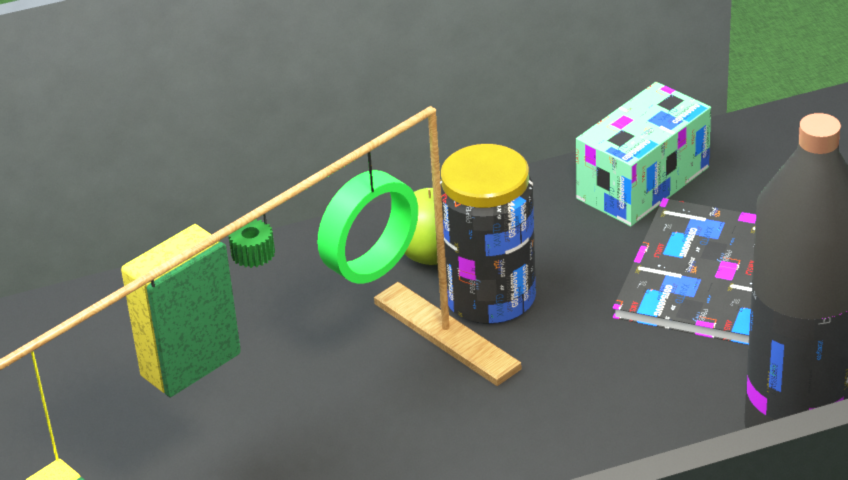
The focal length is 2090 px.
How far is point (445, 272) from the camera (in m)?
1.828
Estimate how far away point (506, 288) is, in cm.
186.0
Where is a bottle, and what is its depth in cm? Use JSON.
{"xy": [800, 281], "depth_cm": 161.7}
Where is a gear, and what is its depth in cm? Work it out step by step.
Pixel: (252, 244)
Edges: (248, 223), (255, 266)
Apparent size = √((255 - 248)² + (266 - 223)²) = 44 px
Actual size ≈ 3.5 cm
Depth = focal length × actual size / apparent size = 2090 × 3.5 / 44 = 166.2 cm
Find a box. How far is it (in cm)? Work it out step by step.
Pixel: (643, 153)
Edges: (580, 199), (706, 105)
Apparent size = √((706 - 580)² + (199 - 105)²) = 157 px
Actual size ≈ 15.0 cm
Depth = focal length × actual size / apparent size = 2090 × 15.0 / 157 = 199.7 cm
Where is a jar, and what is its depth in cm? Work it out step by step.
Pixel: (488, 233)
Edges: (484, 144), (495, 322)
Apparent size = √((495 - 484)² + (322 - 144)²) = 178 px
Actual size ≈ 16.2 cm
Depth = focal length × actual size / apparent size = 2090 × 16.2 / 178 = 190.2 cm
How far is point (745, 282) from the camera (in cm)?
189.6
